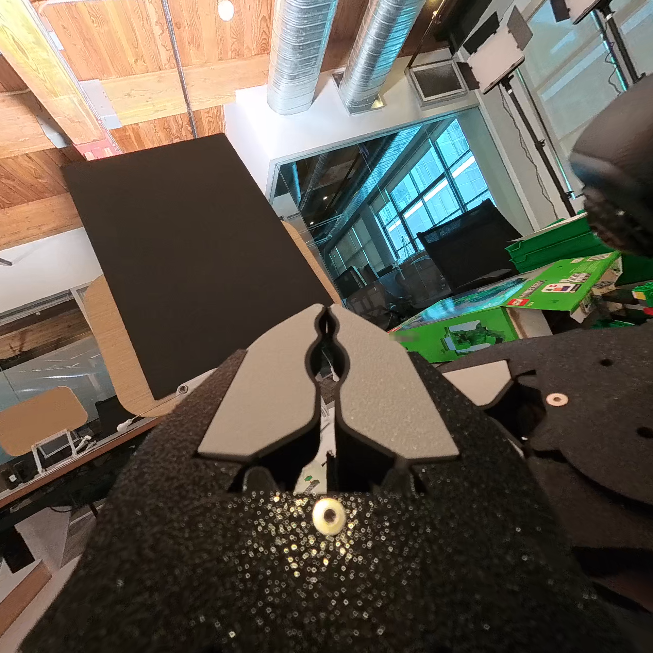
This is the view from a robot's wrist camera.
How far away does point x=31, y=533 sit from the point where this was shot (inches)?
Maybe 67.4 in.
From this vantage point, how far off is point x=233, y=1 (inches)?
Its depth is about 88.1 in.
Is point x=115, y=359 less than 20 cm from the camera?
no
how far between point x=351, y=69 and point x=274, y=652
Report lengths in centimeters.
approx 368.0 cm
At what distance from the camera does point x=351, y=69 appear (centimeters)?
267.5 cm, roughly.
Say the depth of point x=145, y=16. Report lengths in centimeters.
206.2 cm, roughly.
